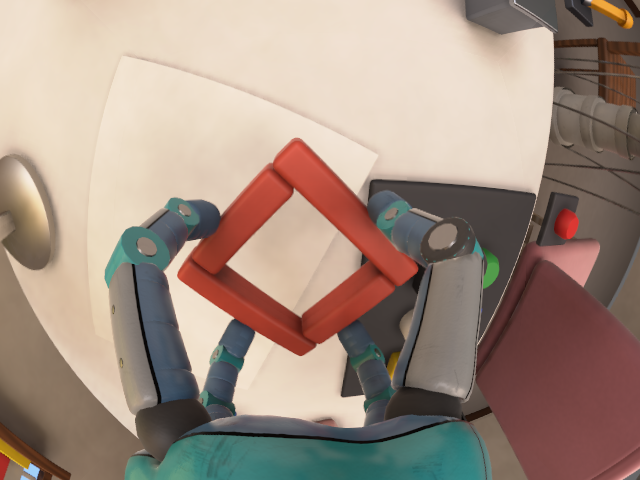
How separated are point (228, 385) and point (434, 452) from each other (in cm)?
10.4

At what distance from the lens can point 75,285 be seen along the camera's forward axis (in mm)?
208

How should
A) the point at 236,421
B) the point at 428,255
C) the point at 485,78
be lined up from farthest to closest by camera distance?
the point at 485,78 > the point at 428,255 > the point at 236,421

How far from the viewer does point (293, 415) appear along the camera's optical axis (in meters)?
0.351

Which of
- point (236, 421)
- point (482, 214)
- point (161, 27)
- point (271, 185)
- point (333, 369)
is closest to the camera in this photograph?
point (236, 421)

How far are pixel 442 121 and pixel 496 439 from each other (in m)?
3.758

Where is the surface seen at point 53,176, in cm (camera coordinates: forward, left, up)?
(15.4, 25.6, 6.1)

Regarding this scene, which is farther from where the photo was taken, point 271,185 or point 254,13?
point 254,13

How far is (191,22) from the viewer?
0.418 feet

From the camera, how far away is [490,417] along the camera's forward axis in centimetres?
234.8

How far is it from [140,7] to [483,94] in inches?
11.44

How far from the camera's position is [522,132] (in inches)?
7.48

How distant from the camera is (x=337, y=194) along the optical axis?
0.329 feet

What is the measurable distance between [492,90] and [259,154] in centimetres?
20.8

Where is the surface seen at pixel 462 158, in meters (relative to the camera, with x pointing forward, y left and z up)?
(0.198, -0.123, 0.071)

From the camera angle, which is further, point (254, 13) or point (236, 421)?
point (254, 13)

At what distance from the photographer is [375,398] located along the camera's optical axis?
105 millimetres

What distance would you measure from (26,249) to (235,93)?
11.12 inches

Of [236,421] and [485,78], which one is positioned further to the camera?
[485,78]

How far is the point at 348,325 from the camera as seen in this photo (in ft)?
0.441

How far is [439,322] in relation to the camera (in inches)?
1.87

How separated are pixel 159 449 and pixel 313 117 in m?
0.191

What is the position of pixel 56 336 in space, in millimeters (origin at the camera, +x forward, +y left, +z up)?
(240, 407, -149)
